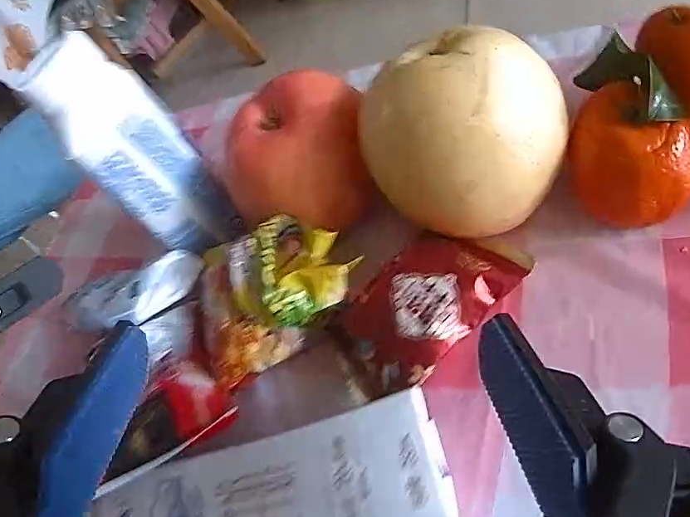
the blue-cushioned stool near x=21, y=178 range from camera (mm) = 623
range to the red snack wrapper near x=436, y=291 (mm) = 165
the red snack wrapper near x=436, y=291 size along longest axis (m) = 0.061
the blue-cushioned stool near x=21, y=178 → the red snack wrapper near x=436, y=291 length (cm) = 63.9
